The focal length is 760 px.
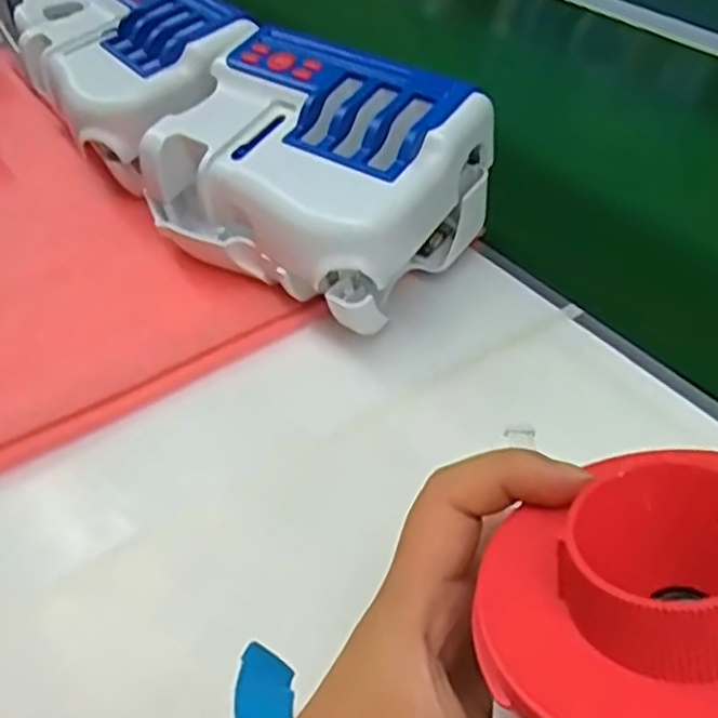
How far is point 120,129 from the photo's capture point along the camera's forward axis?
50.5cm

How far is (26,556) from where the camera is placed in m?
0.355

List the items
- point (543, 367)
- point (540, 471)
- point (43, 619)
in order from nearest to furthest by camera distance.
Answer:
point (540, 471)
point (43, 619)
point (543, 367)

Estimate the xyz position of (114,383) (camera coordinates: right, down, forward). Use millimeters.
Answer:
(-136, 14, 423)

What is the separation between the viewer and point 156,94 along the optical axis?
0.502 metres

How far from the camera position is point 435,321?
463 millimetres

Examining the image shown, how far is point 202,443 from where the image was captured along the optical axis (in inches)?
15.82

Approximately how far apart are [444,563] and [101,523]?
0.229 meters

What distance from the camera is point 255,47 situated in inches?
18.77

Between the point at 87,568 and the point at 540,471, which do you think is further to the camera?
the point at 87,568

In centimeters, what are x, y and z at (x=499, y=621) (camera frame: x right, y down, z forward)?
(3.2, 6.0, 17.4)

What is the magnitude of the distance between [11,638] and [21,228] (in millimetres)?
302

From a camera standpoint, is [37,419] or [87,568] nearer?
[87,568]

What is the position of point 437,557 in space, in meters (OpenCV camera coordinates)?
(0.020, 0.052, 0.198)

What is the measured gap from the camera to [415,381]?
0.437 meters

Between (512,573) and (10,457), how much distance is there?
299 millimetres

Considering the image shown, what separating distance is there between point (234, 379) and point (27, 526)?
13.0cm

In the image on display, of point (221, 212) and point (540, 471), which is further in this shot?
point (221, 212)

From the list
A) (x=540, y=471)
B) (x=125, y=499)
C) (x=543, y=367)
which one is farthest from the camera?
(x=543, y=367)

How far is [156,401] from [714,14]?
82.1cm

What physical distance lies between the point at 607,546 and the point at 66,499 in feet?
0.961

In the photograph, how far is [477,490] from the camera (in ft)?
0.655

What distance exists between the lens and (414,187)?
0.412 meters
